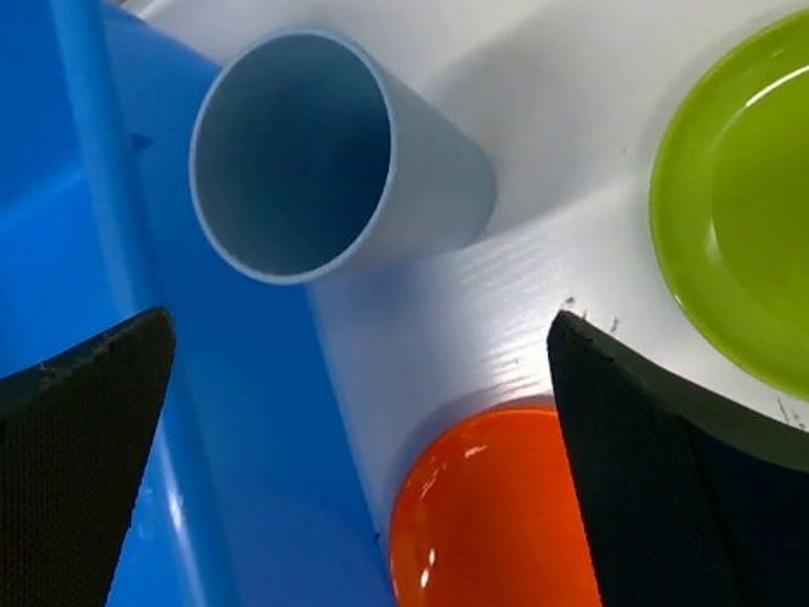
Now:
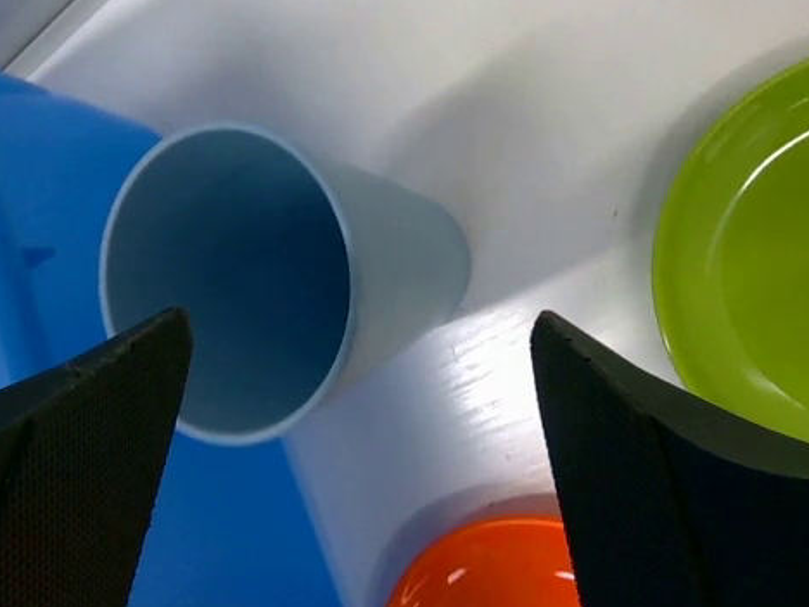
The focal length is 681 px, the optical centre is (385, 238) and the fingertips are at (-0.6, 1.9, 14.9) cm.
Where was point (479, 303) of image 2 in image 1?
[501, 228]
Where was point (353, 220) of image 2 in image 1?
[400, 125]
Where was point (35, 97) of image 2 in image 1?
[146, 30]
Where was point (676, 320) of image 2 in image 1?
[671, 245]
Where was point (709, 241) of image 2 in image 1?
[701, 174]
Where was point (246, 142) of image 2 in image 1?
[321, 49]
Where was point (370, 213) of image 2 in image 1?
[416, 127]
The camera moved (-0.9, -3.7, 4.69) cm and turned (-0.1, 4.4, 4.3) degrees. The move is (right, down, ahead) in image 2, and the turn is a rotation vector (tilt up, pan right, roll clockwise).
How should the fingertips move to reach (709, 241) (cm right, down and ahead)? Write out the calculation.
Match in image 1: (701, 174)
Lens distortion: small
Corrected for the turn = (701, 174) rotated by (0.1, -4.4, -4.3) degrees = (634, 154)
Disparity in y = 154 − 241 = -87 px
Pixels from centre = 154 − 238 = -84 px
Depth = (focal length × move down − pixels from centre × move ahead) / disparity = (681 × (-3.7) − (-84) × 4.69) / (-87) = (-2519.7 − (-393.96)) / (-87) = -2125.74 / (-87) = 24.4 cm
Right of the camera = (x − centre x) × depth / focal length = (709 − 385) × 24.4 / 681 = 11.6 cm
Down from the camera = (y − centre y) × depth / focal length = (241 − 238) × 24.4 / 681 = 0.1 cm
From the fingertips = (right, down, depth) − fingertips = (11.6, 0.1, 24.4) − (-0.6, 1.9, 14.9) = (12.2, -1.8, 9.5) cm
If I closed now, would that point be between the fingertips? no
